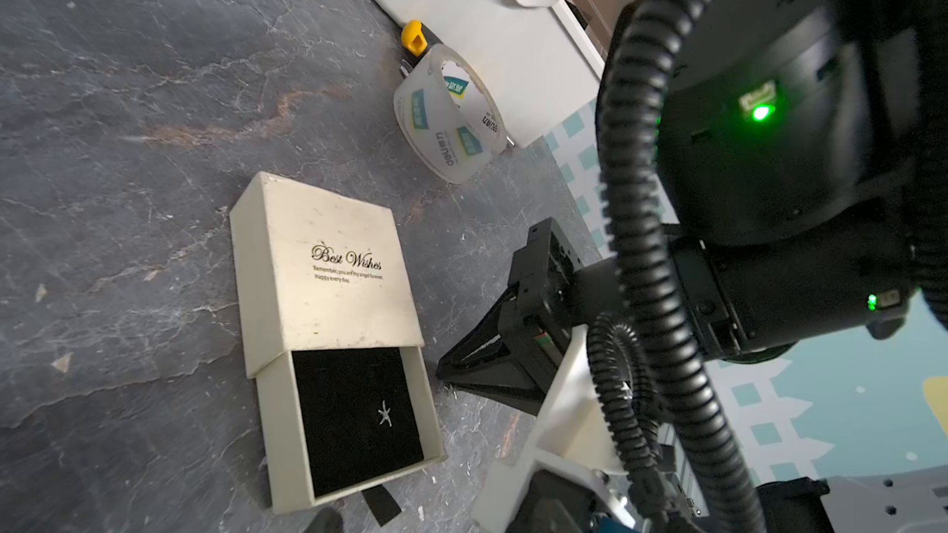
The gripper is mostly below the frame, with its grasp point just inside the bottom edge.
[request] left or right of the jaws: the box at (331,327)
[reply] left
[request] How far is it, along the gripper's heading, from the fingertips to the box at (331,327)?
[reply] 8.7 cm
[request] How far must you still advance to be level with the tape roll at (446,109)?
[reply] 29.8 cm
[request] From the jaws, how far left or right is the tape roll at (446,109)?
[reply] 0.8 cm to the right
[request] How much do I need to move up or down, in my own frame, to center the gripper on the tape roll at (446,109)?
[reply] 7.3 cm up
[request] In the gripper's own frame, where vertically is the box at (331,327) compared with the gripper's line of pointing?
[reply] 0.2 cm up
